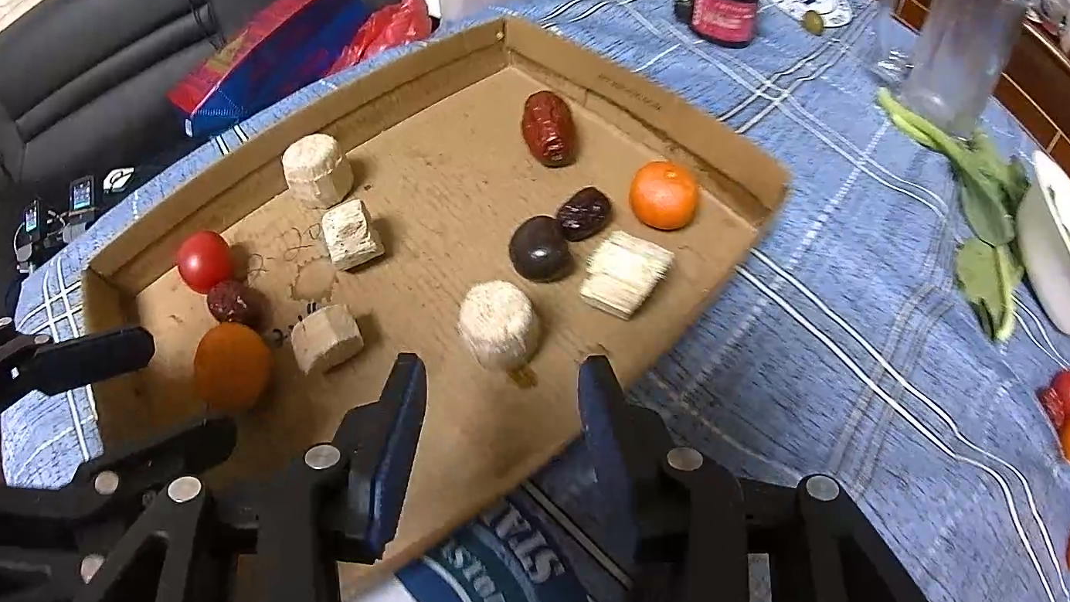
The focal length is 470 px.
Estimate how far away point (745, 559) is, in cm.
5.0
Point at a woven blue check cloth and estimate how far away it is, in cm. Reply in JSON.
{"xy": [843, 357], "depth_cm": 16.9}
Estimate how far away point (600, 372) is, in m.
0.11
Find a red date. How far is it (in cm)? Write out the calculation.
Pixel: (546, 127)
Opposite edges: (521, 129), (574, 129)
Apparent size = 574 - 521 = 53 px
Real size ≈ 2.7 cm
Distance = focal length * real size / apparent size = 470 * 2.7 / 53 = 23.9 cm
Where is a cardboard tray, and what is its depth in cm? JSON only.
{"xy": [448, 179], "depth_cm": 24.1}
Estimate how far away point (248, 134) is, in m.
0.27
